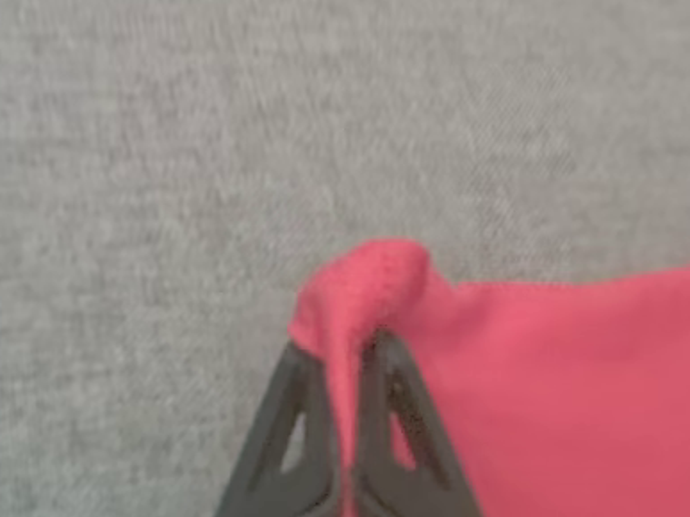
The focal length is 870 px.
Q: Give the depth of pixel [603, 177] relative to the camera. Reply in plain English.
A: Relative to the camera, pixel [603, 177] sits at a depth of 14.8 cm.
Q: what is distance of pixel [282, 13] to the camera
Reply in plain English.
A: The range from the camera to pixel [282, 13] is 14.8 cm.
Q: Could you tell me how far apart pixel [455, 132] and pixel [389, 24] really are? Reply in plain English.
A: Pixel [455, 132] and pixel [389, 24] sit about 2.5 cm from each other.
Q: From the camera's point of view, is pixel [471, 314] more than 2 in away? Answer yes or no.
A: yes
